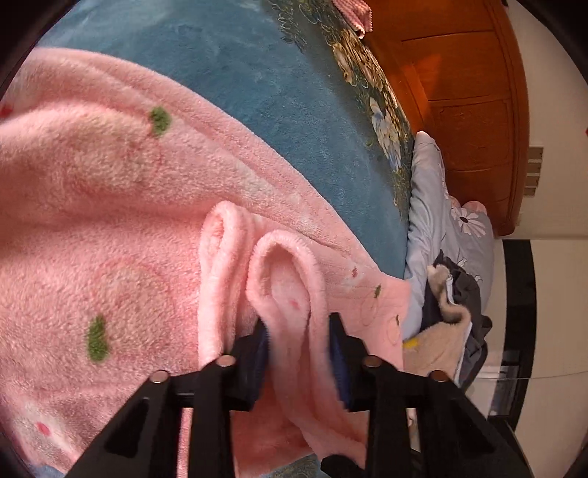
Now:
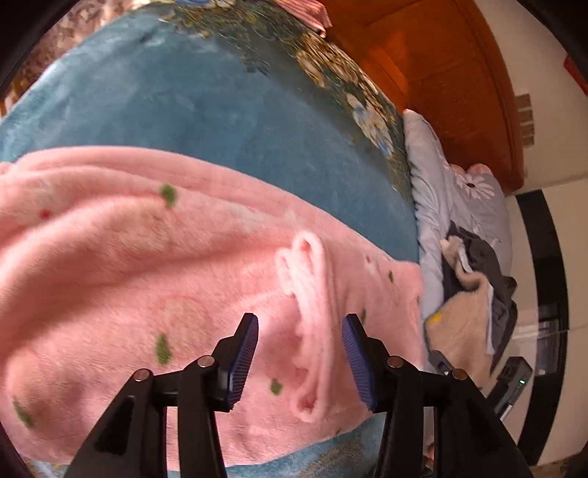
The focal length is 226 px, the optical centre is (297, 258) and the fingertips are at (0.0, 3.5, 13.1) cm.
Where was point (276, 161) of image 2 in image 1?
[291, 136]
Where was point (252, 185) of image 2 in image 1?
[261, 150]
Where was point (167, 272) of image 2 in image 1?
[127, 226]
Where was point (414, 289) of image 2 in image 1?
[398, 307]
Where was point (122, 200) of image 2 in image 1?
[98, 110]
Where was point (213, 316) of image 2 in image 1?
[178, 300]
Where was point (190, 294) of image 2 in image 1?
[152, 263]
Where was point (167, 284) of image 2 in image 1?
[122, 242]
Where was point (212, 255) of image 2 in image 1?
[193, 218]
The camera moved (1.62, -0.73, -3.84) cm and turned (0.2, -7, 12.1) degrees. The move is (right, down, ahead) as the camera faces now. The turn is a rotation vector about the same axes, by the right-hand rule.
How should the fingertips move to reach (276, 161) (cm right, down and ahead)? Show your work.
In image 1: (291, 136)
Lens distortion: too large to triangulate
Depth ≈ 23.3 cm
Right of the camera ≈ -2.4 cm
Down from the camera ≈ -10.7 cm
From the fingertips = (right, down, depth) - fingertips = (-2.4, -10.7, 23.3) - (0.0, 3.5, 13.1) = (-2.4, -14.2, 10.2) cm
Would the fingertips close on that exact spot? no
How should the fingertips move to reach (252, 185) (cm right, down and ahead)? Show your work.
In image 1: (261, 150)
Lens distortion: too large to triangulate
Depth ≈ 18.7 cm
Right of the camera ≈ -4.0 cm
Down from the camera ≈ -6.4 cm
From the fingertips = (right, down, depth) - fingertips = (-4.0, -6.4, 18.7) - (0.0, 3.5, 13.1) = (-4.0, -9.9, 5.6) cm
Would the fingertips close on that exact spot? no
